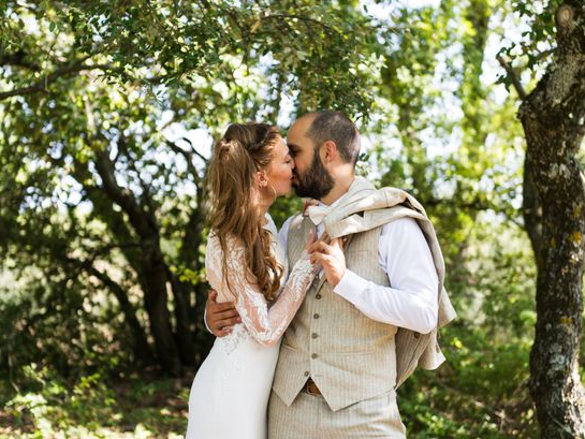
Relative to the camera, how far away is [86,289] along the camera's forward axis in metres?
8.95

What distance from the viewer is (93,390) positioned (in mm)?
8155

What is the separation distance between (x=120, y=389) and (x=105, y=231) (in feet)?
5.62

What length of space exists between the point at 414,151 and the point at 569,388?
3.79 meters

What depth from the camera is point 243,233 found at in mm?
2919

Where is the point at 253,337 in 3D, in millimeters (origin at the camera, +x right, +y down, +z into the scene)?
(-137, 418, 2890)

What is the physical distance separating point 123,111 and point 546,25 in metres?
3.60

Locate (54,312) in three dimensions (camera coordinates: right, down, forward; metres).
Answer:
(-2.58, 1.01, 8.81)

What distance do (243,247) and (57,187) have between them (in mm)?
5714

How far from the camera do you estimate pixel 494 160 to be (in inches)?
366

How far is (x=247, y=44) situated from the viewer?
444cm

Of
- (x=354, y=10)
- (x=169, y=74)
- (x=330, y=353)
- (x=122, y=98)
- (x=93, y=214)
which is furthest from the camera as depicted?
(x=93, y=214)

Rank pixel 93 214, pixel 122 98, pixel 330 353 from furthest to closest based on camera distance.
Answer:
pixel 93 214 → pixel 122 98 → pixel 330 353

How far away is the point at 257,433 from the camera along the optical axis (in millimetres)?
2955

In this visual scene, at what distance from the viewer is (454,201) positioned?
28.2 feet

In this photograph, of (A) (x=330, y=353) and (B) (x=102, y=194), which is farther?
(B) (x=102, y=194)

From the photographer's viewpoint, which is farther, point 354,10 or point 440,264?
point 354,10

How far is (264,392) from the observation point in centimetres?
297

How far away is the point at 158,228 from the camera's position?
28.4 feet

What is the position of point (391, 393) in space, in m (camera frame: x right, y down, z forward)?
(0.35, 0.61, 2.88)

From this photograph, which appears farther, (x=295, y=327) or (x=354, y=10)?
(x=354, y=10)

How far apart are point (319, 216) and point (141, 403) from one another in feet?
18.3

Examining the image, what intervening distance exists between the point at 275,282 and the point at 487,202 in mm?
6084
